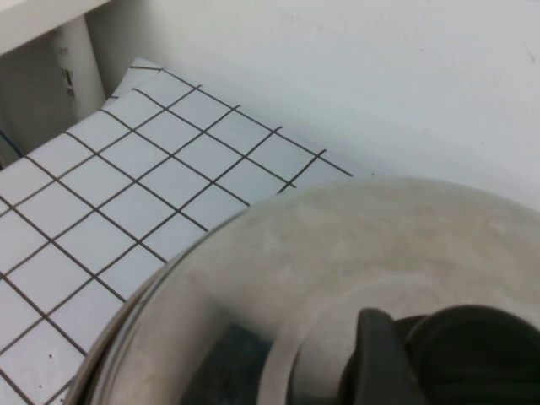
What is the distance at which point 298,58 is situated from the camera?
46.7cm

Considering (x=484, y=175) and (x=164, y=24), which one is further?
(x=164, y=24)

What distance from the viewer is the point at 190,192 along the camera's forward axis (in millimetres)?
444

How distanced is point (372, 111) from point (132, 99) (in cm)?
24.4

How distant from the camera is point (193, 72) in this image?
1.872ft

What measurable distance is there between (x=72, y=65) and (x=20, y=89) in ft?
0.515

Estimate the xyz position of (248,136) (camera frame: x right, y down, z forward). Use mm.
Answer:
(-19, -76, 501)

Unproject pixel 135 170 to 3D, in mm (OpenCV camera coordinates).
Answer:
(-119, -38, 458)

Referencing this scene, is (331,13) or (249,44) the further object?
(249,44)

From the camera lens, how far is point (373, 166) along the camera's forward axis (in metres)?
0.480

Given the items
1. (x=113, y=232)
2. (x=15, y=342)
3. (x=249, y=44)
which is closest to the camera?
(x=15, y=342)

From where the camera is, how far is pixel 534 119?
359 millimetres

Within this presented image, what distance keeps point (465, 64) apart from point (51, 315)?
339 mm

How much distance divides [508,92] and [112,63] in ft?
1.597

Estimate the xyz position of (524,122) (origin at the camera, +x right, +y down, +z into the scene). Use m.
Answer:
(0.181, -0.064, 0.366)

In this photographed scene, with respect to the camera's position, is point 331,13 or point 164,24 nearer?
point 331,13

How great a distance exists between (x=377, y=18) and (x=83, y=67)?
14.23 inches

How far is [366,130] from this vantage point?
1.518ft

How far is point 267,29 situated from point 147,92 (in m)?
0.146

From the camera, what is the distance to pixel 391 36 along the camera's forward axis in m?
0.396

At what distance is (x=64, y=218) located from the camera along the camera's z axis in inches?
16.32

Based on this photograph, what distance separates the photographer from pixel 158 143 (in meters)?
0.486

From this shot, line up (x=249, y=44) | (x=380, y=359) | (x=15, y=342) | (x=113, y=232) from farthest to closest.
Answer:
(x=249, y=44) > (x=113, y=232) > (x=15, y=342) > (x=380, y=359)
